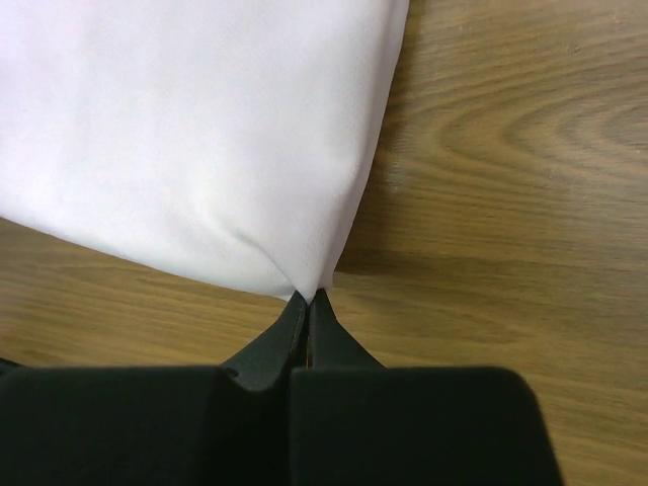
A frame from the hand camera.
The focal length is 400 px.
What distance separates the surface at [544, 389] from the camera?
15.4 centimeters

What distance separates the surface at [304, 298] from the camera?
13.5 centimeters

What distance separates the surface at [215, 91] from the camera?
14.3 centimeters

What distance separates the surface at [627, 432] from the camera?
14.8 centimeters

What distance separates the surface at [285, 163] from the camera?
13.9 centimeters

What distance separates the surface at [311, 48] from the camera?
12.5 centimeters

